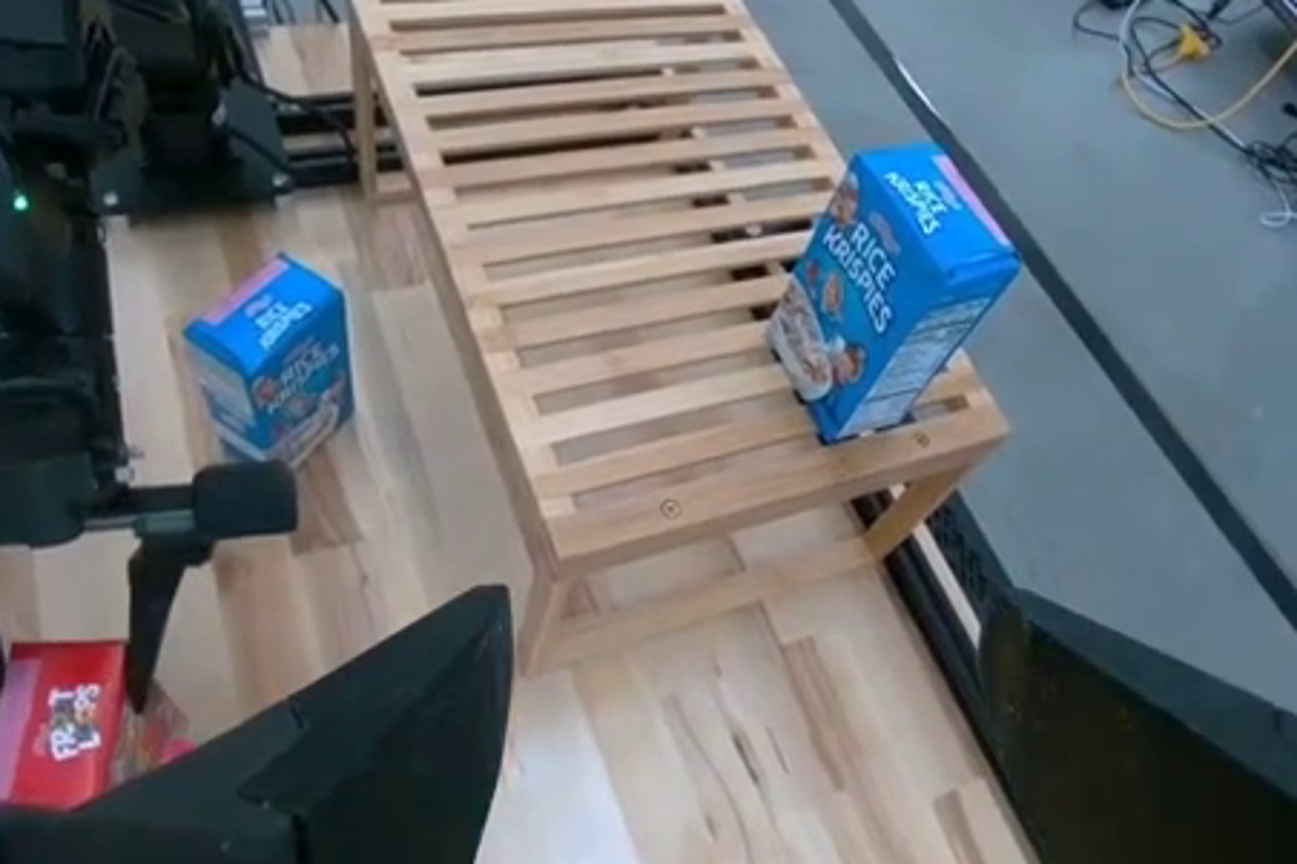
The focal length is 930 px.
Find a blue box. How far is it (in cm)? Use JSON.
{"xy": [905, 268], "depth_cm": 37.8}
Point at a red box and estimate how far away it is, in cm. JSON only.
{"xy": [70, 736], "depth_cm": 36.0}
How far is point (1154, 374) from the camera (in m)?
1.961
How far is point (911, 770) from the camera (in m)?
0.565
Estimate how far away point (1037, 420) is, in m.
1.825
